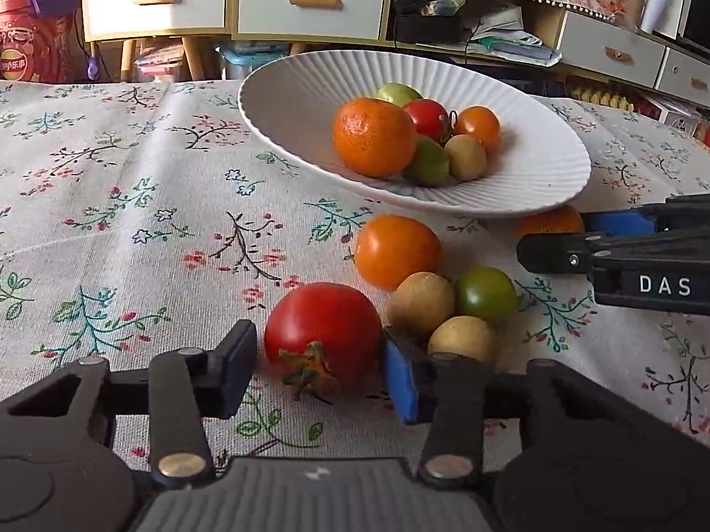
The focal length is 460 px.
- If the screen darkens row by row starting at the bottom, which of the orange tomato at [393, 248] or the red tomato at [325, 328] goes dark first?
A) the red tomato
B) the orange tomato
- A
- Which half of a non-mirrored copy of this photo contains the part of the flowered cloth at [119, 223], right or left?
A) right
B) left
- B
